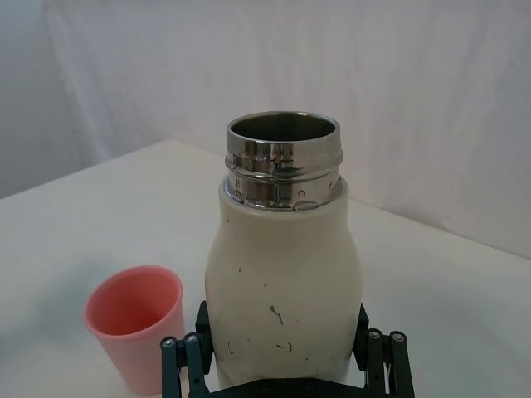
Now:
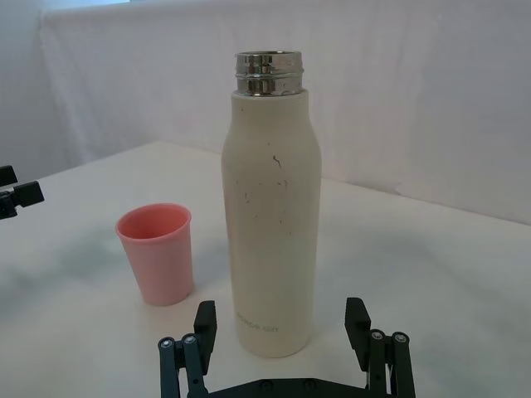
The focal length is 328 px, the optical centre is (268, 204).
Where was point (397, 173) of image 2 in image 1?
[446, 206]
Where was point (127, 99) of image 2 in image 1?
[137, 93]
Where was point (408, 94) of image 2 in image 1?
[472, 112]
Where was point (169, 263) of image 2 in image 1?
[151, 353]
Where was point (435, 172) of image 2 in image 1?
[497, 211]
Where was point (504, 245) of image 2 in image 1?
out of view
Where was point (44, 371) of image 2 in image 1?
out of view
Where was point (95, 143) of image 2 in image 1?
[107, 137]
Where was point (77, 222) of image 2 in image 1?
[67, 250]
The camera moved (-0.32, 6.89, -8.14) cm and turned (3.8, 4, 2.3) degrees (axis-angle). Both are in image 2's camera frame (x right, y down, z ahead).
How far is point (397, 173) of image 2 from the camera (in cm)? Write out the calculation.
Same point in image 1: (446, 206)
Lens distortion: small
Corrected for the turn = (446, 206) rotated by (-3.8, -4, -2.3) degrees = (418, 221)
Parallax in y = 221 - 173 = 48 px
Pixels from centre = 221 - 204 = 17 px
Depth = (focal length · move down - pixels from centre · move ahead) / parallax = (328 · 6.89 - 17 · (-8.14)) / 48 = (2259.92 - (-138.38)) / 48 = 2398.3 / 48 = 50.0 cm
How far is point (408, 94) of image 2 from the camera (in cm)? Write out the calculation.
Same point in image 1: (472, 112)
Lens distortion: small
Corrected for the turn = (472, 112) rotated by (-3.8, -4, -2.3) degrees = (435, 131)
Parallax in y = 131 - 94 = 37 px
Pixels from centre = 131 - 204 = -73 px
Depth = (focal length · move down - pixels from centre · move ahead) / parallax = (328 · 6.89 - (-73) · (-8.14)) / 37 = (2259.92 - 594.22) / 37 = 1665.7 / 37 = 45.0 cm
